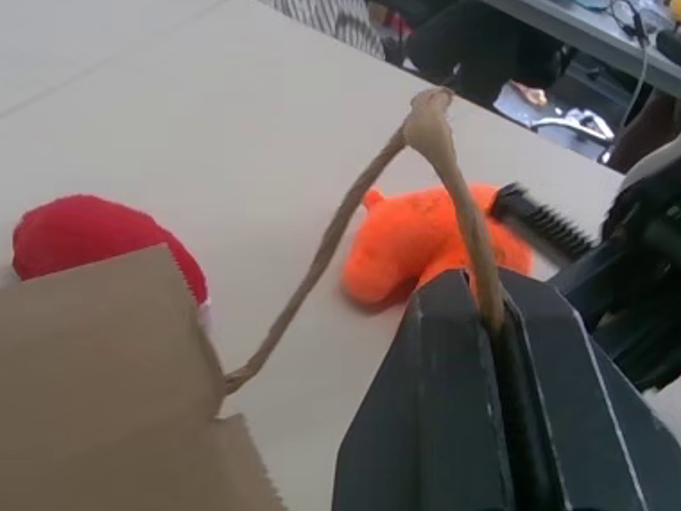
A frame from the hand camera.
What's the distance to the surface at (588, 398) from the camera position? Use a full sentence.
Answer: In camera coordinates, the surface at (588, 398) has a depth of 6.5 cm.
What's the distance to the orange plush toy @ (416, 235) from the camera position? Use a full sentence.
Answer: In camera coordinates, the orange plush toy @ (416, 235) has a depth of 38.2 cm.
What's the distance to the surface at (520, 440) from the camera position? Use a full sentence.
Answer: In camera coordinates, the surface at (520, 440) has a depth of 6.5 cm.
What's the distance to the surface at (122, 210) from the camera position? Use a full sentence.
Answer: In camera coordinates, the surface at (122, 210) has a depth of 33.5 cm.
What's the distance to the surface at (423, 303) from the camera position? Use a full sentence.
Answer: In camera coordinates, the surface at (423, 303) has a depth of 8.1 cm.
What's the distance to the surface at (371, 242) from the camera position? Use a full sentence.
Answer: In camera coordinates, the surface at (371, 242) has a depth of 38.7 cm.
